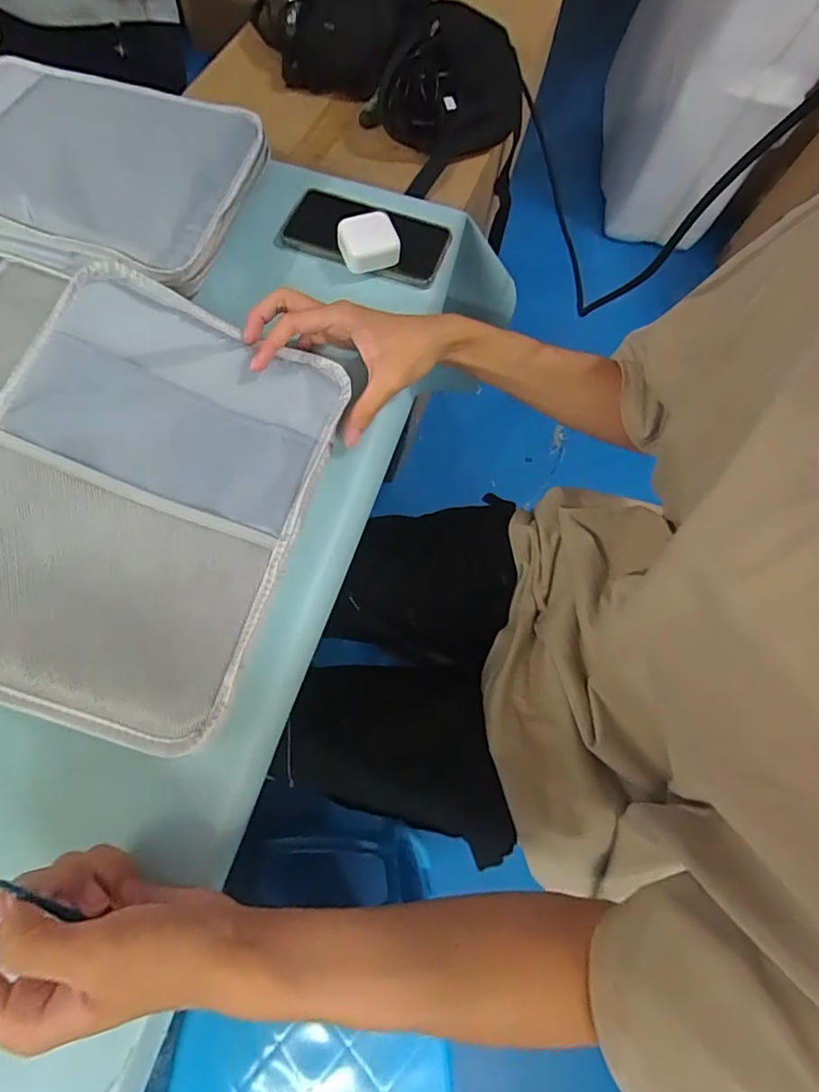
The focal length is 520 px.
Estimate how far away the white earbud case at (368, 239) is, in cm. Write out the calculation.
Opposite edges: (336, 243), (400, 243)
Actual size ≈ 6.2 cm
Apparent size = 400 - 336 = 64 px
Distance from the camera = focal length × actual size / apparent size = 520 × 6.2 / 64 = 50.4 cm
